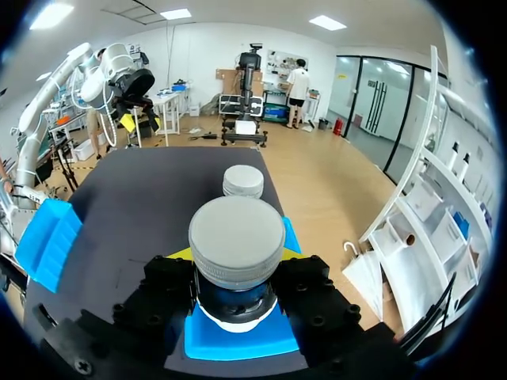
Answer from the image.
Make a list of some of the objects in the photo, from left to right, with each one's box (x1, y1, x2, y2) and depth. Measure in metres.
1. white table: [152, 90, 187, 146], 2.238 m
2. white storage bin: [189, 105, 200, 117], 3.524 m
3. cardboard box: [216, 69, 264, 97], 3.178 m
4. red fire extinguisher: [333, 119, 343, 136], 3.569 m

